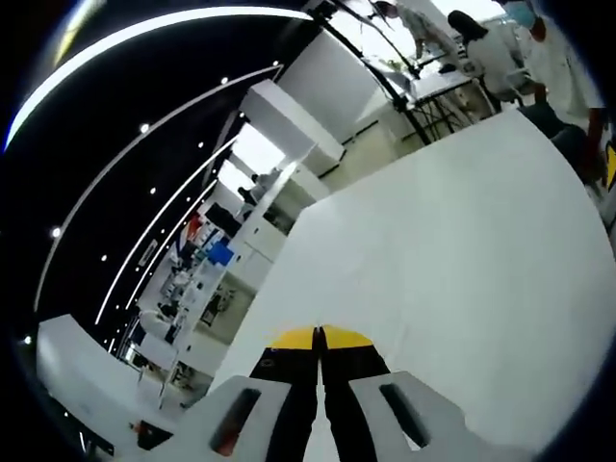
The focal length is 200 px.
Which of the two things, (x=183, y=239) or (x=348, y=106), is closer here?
(x=348, y=106)

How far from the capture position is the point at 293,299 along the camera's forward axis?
661mm

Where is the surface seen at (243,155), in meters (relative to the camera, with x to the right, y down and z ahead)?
(-2.069, -2.244, 5.463)

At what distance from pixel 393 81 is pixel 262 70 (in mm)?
4292

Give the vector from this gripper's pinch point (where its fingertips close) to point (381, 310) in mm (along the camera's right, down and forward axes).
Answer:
(139, 109, 255)

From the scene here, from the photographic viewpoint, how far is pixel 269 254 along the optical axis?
234.1 centimetres

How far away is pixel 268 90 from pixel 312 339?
492.7 centimetres

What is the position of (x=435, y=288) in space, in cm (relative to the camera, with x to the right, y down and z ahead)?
(22.0, 10.3, 31.5)

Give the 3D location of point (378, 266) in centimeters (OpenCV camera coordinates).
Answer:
(15.4, 8.2, 46.9)

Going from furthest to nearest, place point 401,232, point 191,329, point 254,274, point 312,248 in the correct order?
1. point 254,274
2. point 191,329
3. point 312,248
4. point 401,232

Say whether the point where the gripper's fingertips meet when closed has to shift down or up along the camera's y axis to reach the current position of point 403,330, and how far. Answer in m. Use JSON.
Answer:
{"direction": "down", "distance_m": 0.126}

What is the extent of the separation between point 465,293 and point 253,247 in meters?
2.213

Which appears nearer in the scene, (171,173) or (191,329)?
(191,329)

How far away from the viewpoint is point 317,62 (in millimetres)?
3371

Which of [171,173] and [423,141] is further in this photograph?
[171,173]

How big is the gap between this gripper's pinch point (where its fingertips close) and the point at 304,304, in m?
0.500

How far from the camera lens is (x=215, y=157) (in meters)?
4.962

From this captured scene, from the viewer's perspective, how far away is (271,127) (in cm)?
414.8

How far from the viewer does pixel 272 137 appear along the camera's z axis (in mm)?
4361

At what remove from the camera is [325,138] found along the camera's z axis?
4.280m

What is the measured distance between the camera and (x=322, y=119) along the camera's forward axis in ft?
14.641

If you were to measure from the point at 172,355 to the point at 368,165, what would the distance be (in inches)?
144.13

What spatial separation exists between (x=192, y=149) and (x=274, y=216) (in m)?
2.622

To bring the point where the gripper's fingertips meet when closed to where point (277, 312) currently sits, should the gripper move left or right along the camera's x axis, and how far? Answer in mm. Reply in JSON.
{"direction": "left", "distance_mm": 129}

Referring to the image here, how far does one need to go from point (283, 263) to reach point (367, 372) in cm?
89.2

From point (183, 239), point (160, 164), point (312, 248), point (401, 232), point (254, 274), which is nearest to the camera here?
point (401, 232)

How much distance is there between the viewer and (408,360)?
0.261m
